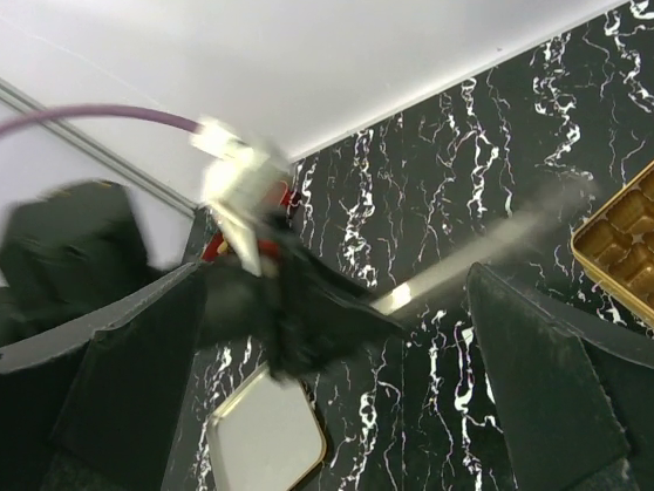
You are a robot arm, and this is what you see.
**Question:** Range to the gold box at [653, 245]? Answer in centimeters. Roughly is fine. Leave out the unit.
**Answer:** 45

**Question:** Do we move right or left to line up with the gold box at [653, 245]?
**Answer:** right

